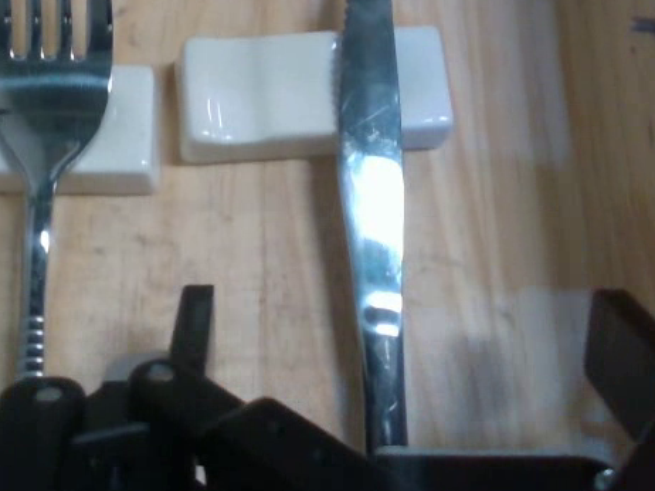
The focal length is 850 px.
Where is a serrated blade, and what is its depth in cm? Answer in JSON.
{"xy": [372, 179], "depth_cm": 23.2}
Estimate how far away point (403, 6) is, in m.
0.263
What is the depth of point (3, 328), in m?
0.223
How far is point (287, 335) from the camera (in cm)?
23.0
